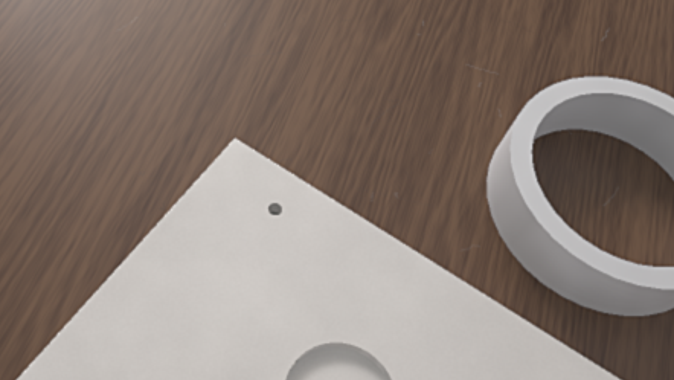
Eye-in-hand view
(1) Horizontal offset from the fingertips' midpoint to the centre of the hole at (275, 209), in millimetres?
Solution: 116 mm
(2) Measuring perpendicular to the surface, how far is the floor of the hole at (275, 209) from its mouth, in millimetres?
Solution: 6 mm
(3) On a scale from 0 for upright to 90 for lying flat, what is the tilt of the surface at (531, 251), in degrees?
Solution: 0 degrees
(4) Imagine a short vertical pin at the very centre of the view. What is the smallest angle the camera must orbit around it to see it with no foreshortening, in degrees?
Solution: 56 degrees
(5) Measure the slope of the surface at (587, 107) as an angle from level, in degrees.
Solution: 90 degrees
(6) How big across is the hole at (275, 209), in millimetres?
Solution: 5 mm
